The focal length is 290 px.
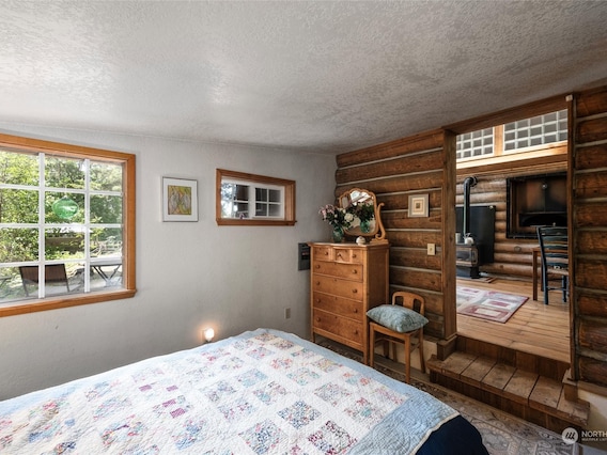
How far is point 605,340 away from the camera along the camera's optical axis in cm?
200

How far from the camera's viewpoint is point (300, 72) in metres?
1.65

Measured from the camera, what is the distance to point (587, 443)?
199cm

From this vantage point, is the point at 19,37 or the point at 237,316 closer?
the point at 19,37

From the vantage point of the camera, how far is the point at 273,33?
51.3 inches

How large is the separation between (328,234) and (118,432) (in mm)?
3139

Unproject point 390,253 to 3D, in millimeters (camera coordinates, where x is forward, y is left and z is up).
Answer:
(3365, -1011, -307)

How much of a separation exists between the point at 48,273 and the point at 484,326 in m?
4.27

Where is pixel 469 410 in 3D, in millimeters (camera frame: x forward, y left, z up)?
(2334, -1336, -1478)

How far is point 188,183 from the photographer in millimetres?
2845

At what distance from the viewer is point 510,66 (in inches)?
66.8

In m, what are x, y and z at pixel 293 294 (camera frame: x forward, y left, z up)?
(3.65, 0.13, -0.85)

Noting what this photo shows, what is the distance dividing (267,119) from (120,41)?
122 centimetres

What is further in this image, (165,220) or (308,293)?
(308,293)

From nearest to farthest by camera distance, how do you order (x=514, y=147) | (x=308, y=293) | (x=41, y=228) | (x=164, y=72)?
(x=164, y=72)
(x=41, y=228)
(x=308, y=293)
(x=514, y=147)

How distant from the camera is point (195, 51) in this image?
141 cm

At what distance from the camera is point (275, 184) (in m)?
3.51

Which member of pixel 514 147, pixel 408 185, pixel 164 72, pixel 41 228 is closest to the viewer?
pixel 164 72

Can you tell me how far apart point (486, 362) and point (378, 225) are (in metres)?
1.68

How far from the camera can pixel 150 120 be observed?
2.27 m

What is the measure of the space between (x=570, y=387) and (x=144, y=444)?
2.74m

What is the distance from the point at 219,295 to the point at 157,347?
0.73 meters
